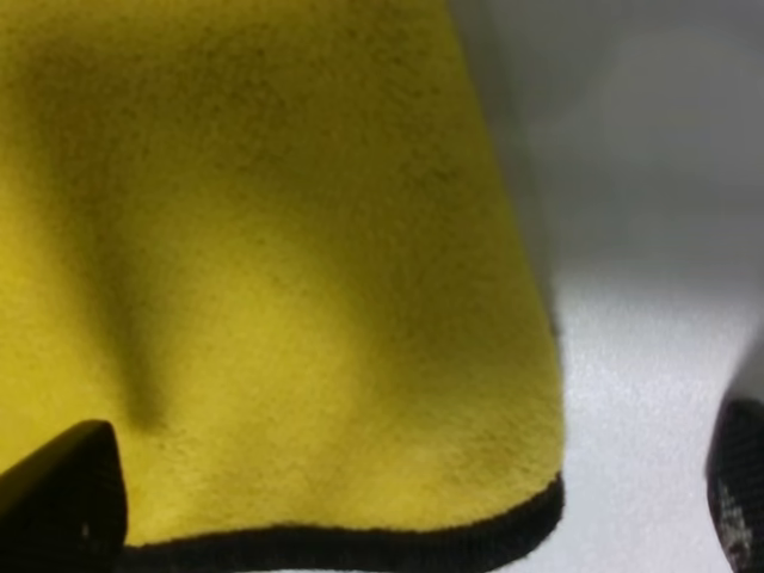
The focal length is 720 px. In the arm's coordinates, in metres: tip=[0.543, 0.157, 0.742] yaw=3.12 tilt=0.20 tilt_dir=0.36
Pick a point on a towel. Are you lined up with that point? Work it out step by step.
Towel: pixel (264, 269)
Going straight down, the gripper lands at: (415, 436)
Offset right in the picture: about -0.027 m
Offset up in the picture: about 0.029 m
Picture right, in the arm's axes = (cos(yaw), sin(yaw)) = (cos(3.12), sin(3.12)) = (-1.000, 0.022)
Picture up, in the arm's axes = (-sin(yaw), cos(yaw)) = (-0.022, -1.000)
Move = offset right * picture right + offset up * picture up = -0.027 * (-1.000, 0.022) + 0.029 * (-0.022, -1.000) = (0.026, -0.030) m
Goal = tip + move = (0.543, 0.157) + (0.026, -0.030) = (0.569, 0.127) m
Distance to move = sqrt(0.026^2 + (-0.030)^2) = 0.040 m
Lined up (within 0.02 m)? 0.040 >= 0.02, so no
